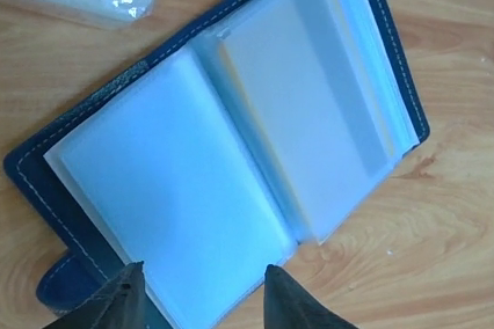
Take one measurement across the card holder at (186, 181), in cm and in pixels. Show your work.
Actual span ~ 17.7 cm
Opposite edges: (38, 292), (397, 37)
Span in the image = sqrt((397 - 38)**2 + (292 - 37)**2) = 440 px
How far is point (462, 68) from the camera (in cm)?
24.2
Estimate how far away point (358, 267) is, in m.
0.245
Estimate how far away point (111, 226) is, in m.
0.166
